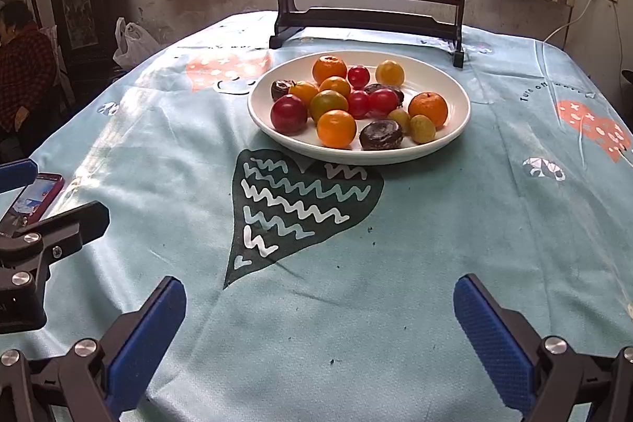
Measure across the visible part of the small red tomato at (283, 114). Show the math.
Actual size ~ 3.9 cm
Endpoints: (270, 114), (307, 114)
Apparent size = 307 - 270 = 37 px
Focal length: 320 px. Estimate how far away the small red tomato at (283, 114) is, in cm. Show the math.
Depth = focal length * actual size / apparent size = 320 * 3.9 / 37 = 33.7 cm
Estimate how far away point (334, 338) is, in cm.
19.0
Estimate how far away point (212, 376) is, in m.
0.170
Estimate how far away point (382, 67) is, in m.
0.400
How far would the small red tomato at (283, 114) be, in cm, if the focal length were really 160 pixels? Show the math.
Depth = focal length * actual size / apparent size = 160 * 3.9 / 37 = 16.9 cm
